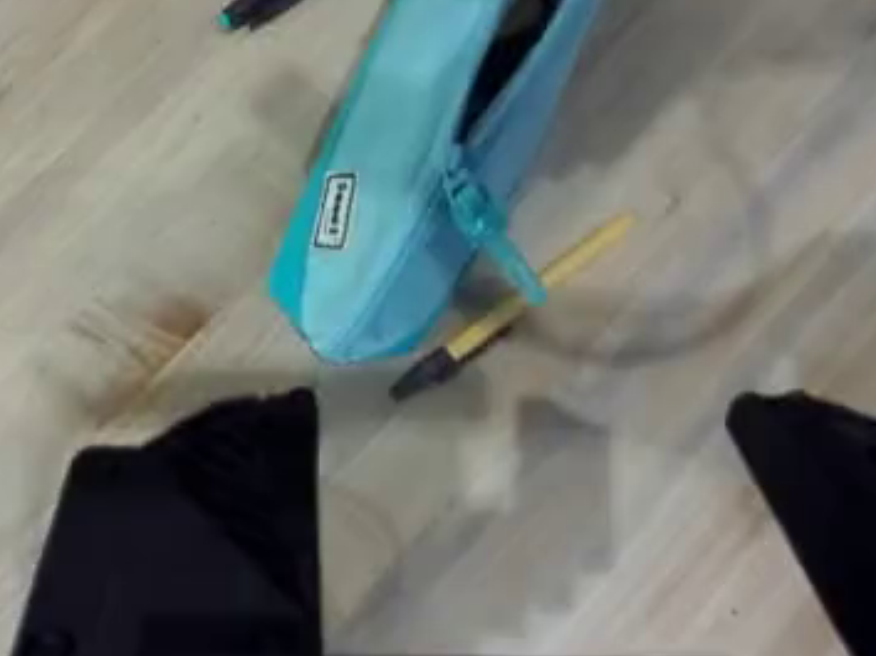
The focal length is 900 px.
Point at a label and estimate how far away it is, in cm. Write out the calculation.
Pixel: (332, 233)
Opposite edges: (328, 249), (342, 174)
Span in pixels = √((342 − 328)² + (249 − 174)²) = 76 px
Real span ≈ 3.1 cm
Distance = focal length × real span / span in pixels = 900 × 3.1 / 76 = 36.7 cm
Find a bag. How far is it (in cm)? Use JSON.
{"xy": [446, 112], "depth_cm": 33.5}
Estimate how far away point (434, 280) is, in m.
0.372
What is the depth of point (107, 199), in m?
0.423
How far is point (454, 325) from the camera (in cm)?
42.5
